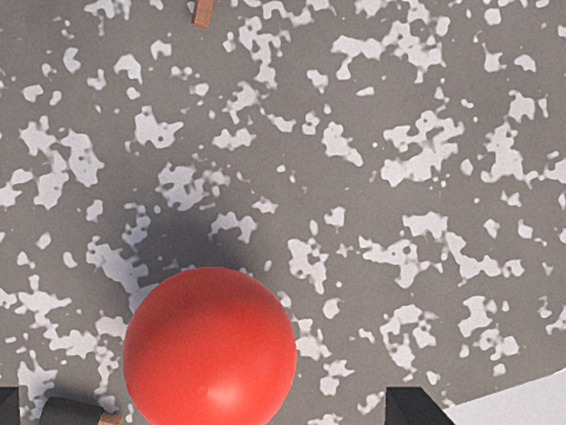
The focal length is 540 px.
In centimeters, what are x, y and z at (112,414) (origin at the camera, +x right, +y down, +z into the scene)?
(-7.6, 9.1, 24.0)

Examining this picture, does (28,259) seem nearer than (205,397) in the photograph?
No

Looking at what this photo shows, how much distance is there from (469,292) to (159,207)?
14.4cm

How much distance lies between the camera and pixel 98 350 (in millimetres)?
241

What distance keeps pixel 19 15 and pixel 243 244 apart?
0.135 m

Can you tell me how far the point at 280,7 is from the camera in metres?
0.228

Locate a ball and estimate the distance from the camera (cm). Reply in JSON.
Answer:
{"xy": [209, 351], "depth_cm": 17.7}

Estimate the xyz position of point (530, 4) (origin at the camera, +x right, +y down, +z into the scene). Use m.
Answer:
(0.105, -0.088, 0.233)

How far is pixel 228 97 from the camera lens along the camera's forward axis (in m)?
0.231

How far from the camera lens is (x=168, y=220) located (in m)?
0.236

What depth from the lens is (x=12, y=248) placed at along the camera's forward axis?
23.3 cm

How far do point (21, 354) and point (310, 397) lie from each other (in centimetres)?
13.2

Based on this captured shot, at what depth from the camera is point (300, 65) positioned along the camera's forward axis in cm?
23.1

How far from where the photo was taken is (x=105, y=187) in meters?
0.232

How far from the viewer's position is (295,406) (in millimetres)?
249

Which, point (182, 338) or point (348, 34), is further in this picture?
point (348, 34)

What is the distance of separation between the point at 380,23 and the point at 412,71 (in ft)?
0.081
